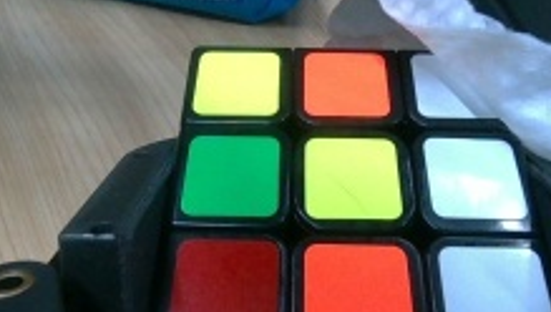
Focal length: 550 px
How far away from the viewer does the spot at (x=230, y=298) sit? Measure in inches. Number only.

3.0

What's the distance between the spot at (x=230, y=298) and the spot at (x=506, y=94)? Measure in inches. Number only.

2.3

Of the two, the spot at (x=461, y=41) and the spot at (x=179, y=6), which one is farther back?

spot at (x=179, y=6)

